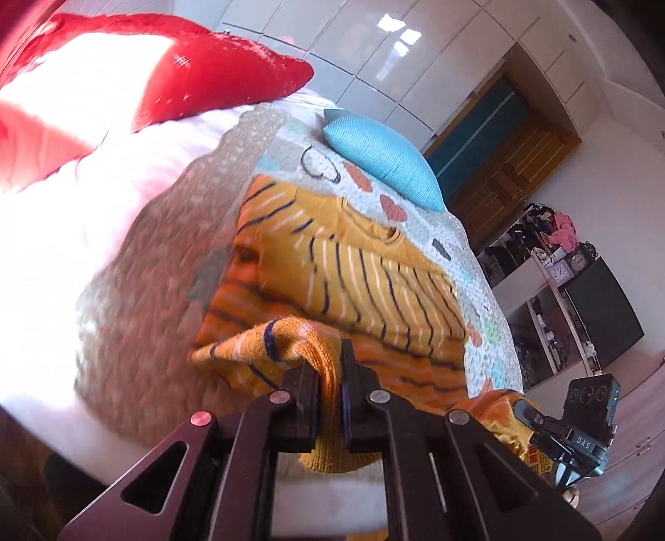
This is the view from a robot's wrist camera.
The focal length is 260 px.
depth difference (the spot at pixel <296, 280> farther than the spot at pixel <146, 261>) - 73 mm.
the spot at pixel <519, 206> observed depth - 2055 mm.
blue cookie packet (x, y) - Not in view.
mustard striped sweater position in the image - <358, 274>
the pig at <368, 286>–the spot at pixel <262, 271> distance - Not in view.
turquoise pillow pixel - <382, 154>
